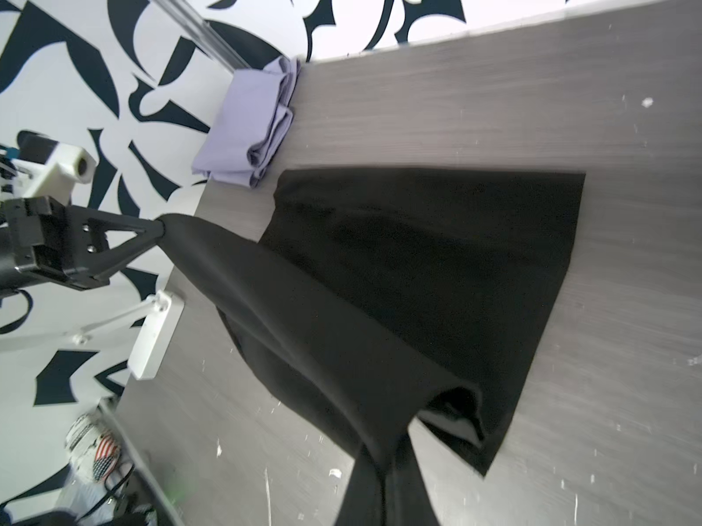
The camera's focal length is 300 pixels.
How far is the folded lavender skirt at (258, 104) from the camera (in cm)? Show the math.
Physical size ≈ 25.3 cm
Opposite edges: (224, 182), (281, 56)
Size in pixels = √((281 − 224)² + (182 − 56)²) = 138 px
Distance = focal length × physical size ÷ size in pixels = 300 × 25.3 ÷ 138 = 55.0 cm
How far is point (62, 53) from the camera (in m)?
0.484
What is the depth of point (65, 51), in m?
0.486
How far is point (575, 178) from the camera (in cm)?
28.6
